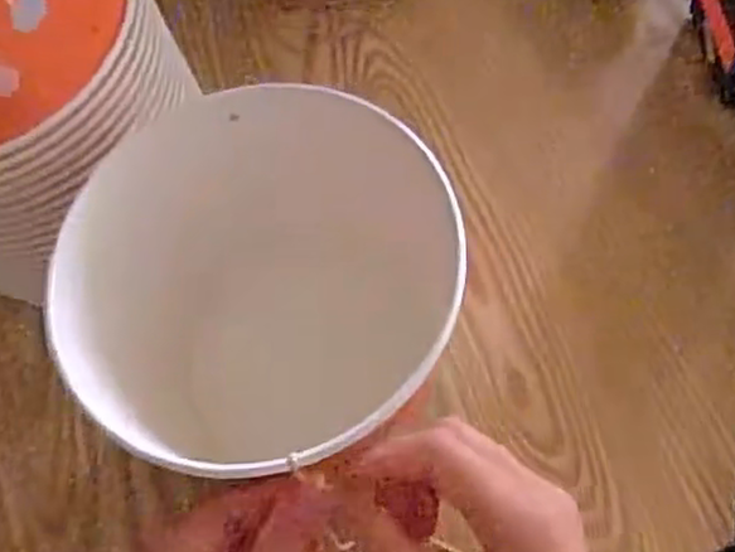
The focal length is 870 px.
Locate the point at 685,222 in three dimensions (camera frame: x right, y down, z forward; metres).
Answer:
(0.174, -0.029, 0.468)

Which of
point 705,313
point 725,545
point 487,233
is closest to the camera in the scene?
point 725,545

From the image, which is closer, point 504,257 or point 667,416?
point 667,416

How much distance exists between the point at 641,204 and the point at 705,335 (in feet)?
0.278

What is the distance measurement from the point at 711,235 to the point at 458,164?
0.487 ft

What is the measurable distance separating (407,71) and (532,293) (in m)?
0.169

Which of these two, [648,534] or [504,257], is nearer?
[648,534]

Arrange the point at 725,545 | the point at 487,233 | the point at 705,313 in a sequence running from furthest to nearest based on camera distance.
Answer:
the point at 487,233, the point at 705,313, the point at 725,545

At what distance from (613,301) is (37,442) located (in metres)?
0.318

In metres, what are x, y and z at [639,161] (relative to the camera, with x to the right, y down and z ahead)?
(0.158, -0.066, 0.493)

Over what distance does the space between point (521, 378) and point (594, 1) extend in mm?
260

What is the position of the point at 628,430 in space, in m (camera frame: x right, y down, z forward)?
(0.131, 0.077, 0.438)

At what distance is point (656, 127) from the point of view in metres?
0.499

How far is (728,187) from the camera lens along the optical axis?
1.528ft

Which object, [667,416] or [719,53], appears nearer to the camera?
[667,416]

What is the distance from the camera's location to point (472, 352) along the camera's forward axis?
460mm

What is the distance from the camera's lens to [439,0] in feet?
1.829

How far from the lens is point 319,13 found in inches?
22.04

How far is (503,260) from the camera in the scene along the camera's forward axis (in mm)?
481

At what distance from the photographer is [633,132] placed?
1.647ft

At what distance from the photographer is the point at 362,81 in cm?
54.1

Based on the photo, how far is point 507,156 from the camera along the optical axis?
1.683 feet

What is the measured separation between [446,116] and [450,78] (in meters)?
0.029
